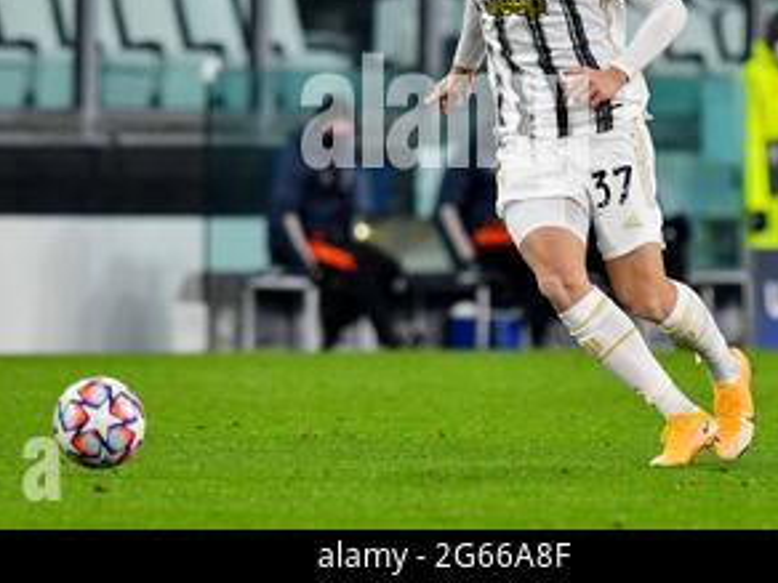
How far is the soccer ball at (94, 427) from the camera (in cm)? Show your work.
Edge pixels: (52, 421), (147, 421)
Real span: about 27.7 cm
Span in pixels = 147 - 52 = 95 px
Focal length: about 3370 px
Depth = focal length * real span / span in pixels = 3370 * 27.7 / 95 = 982.6 cm
